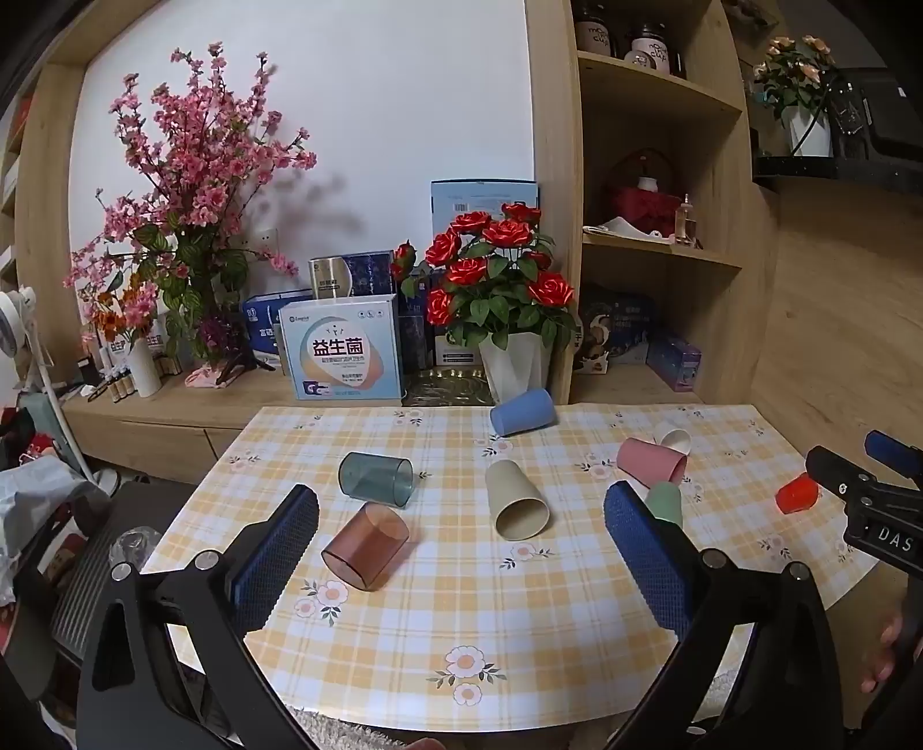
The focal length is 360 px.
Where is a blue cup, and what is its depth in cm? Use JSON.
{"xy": [524, 411], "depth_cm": 62.9}
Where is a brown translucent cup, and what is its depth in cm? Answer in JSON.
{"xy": [365, 546], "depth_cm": 35.8}
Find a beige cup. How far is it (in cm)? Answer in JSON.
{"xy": [515, 499], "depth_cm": 40.3}
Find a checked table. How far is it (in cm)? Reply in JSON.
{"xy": [462, 606], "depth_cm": 34.1}
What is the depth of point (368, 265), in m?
0.803
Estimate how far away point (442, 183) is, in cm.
79.6
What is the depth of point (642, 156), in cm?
69.2
